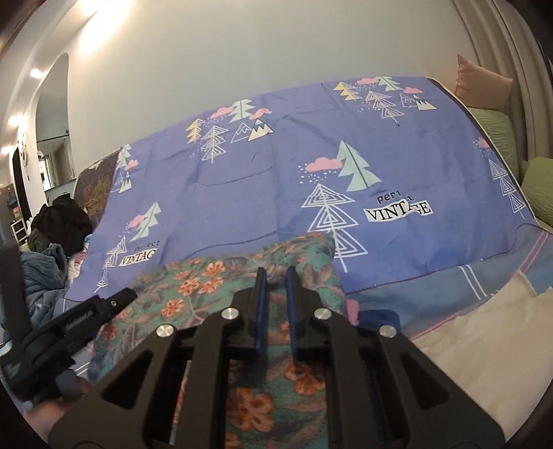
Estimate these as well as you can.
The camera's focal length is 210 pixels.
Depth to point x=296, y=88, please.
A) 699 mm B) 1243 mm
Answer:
A
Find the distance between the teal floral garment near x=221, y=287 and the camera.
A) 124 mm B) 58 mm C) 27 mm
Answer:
A
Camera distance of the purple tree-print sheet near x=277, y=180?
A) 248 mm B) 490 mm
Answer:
B
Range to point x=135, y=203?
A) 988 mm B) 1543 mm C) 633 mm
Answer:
C
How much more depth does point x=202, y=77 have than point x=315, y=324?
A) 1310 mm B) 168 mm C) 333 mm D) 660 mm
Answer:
D
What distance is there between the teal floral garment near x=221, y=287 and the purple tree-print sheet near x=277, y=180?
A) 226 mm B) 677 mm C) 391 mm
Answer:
C
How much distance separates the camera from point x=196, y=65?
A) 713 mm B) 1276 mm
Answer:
A
